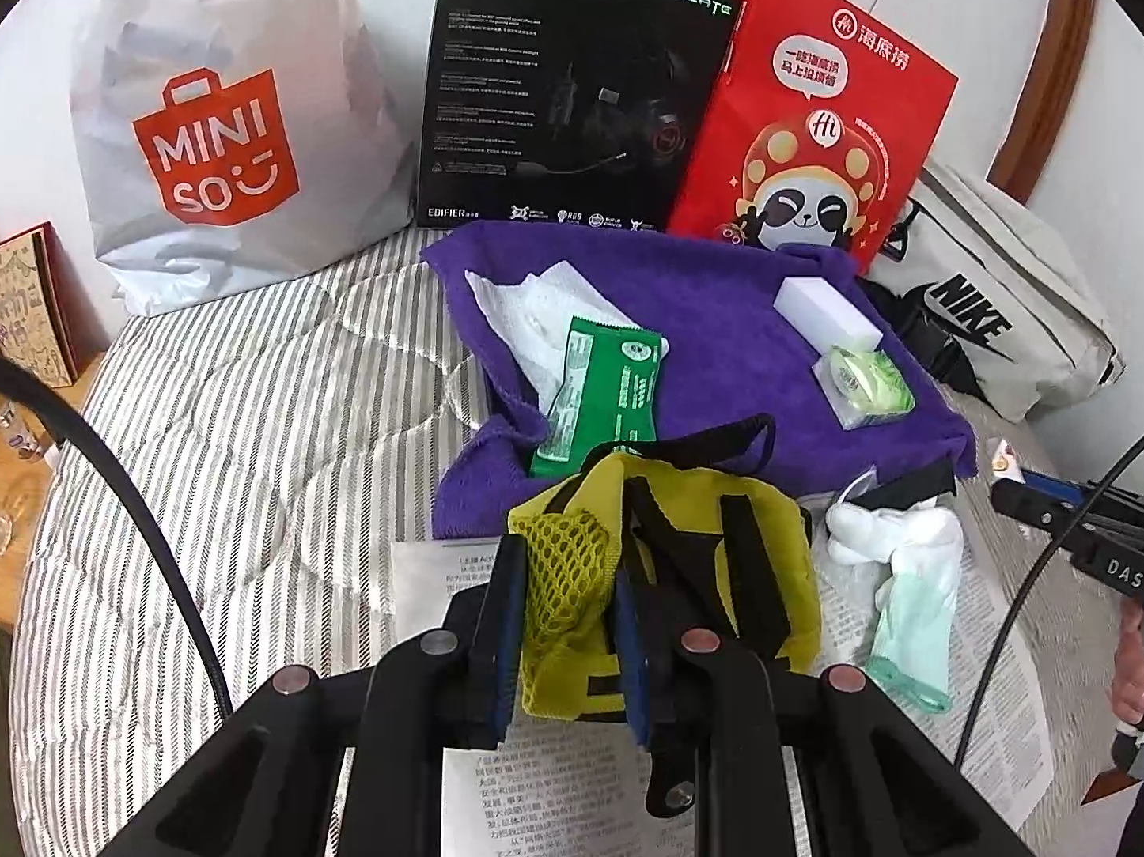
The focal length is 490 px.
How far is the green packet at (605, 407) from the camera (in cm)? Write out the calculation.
Physical size ≈ 4.9 cm
Edges: (558, 394), (653, 421)
Apparent size = √((653 - 558)² + (421 - 394)²) = 99 px
Depth = focal length × physical size / apparent size = 490 × 4.9 / 99 = 24.3 cm
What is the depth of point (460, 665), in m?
0.074
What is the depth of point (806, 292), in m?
0.335
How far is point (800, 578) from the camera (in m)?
0.130
